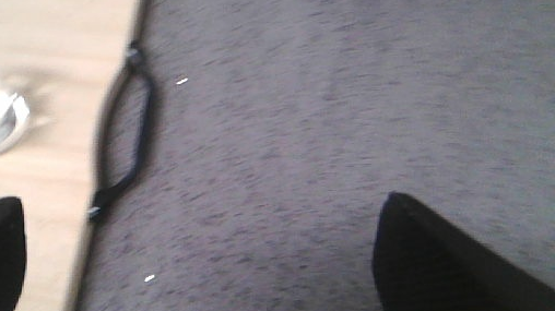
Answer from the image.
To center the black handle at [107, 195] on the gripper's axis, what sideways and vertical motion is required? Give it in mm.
Go 53 millimetres to the left and 84 millimetres down.
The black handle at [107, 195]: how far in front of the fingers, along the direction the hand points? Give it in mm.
Around 152 millimetres forward.
